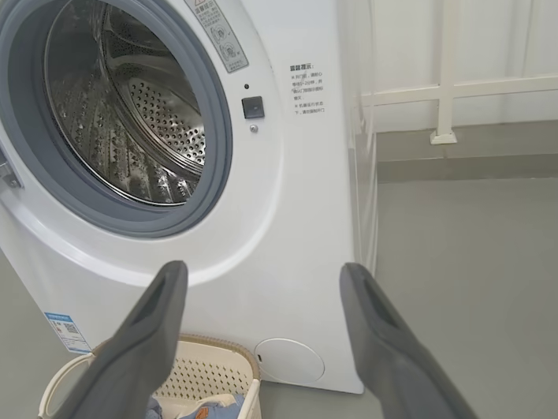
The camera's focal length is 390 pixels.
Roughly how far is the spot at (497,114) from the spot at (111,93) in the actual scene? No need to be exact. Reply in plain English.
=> The spot at (111,93) lies at a distance from the spot at (497,114) of about 116 cm.
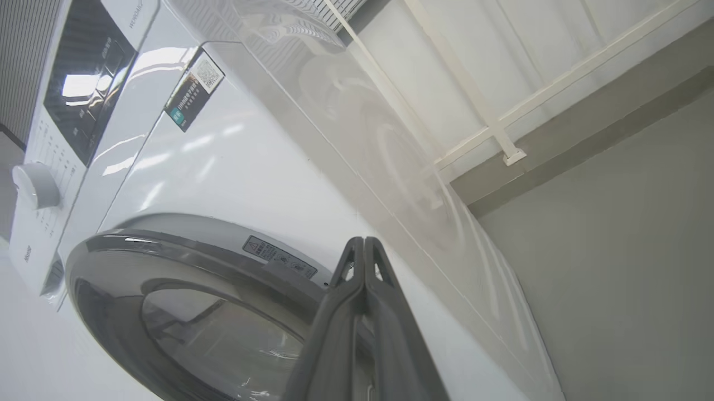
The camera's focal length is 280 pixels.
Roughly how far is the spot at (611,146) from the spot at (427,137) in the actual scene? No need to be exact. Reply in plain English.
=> The spot at (427,137) lies at a distance from the spot at (611,146) of about 59 cm.
